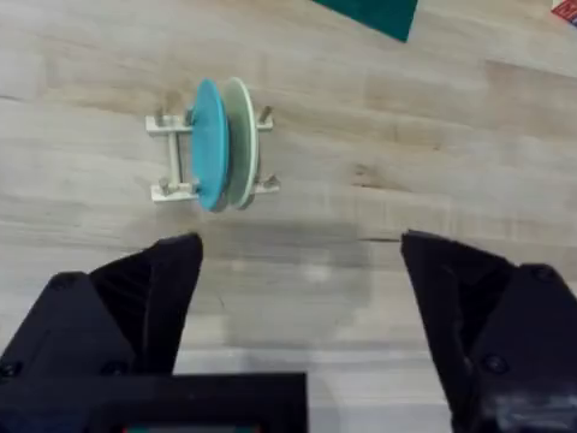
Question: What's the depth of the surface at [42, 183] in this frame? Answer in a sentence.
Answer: The estimated depth of the surface at [42, 183] from the camera is 41.8 cm.

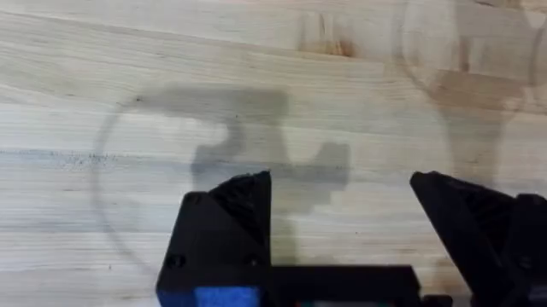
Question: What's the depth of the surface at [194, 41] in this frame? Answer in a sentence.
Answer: The estimated depth of the surface at [194, 41] from the camera is 35.1 cm.

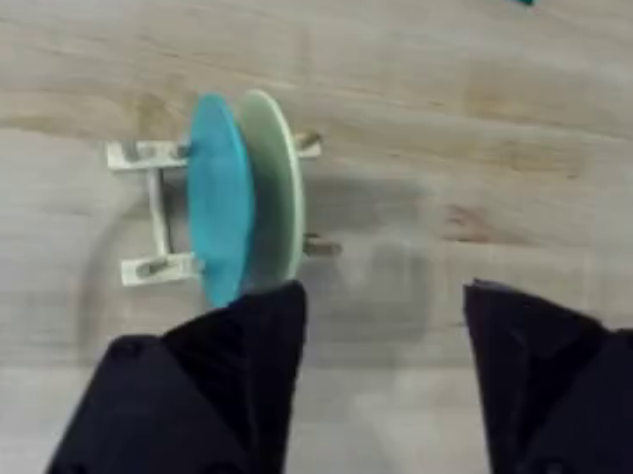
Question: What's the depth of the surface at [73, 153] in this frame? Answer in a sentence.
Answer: The estimated depth of the surface at [73, 153] from the camera is 38.9 cm.

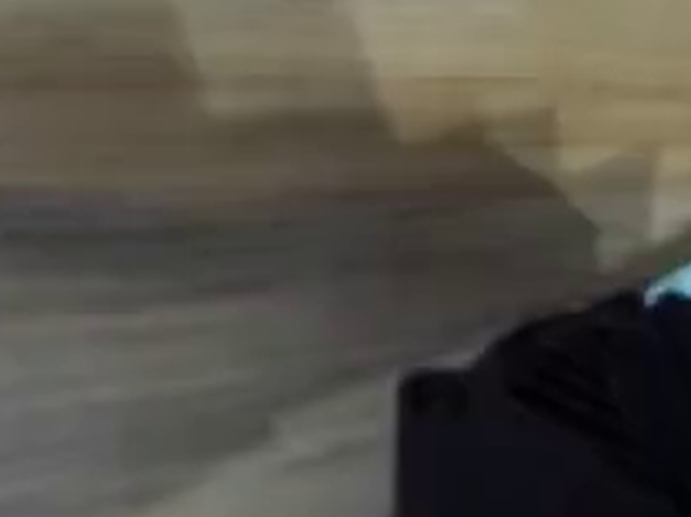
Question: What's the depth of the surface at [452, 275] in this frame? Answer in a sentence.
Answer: The estimated depth of the surface at [452, 275] from the camera is 19.3 cm.

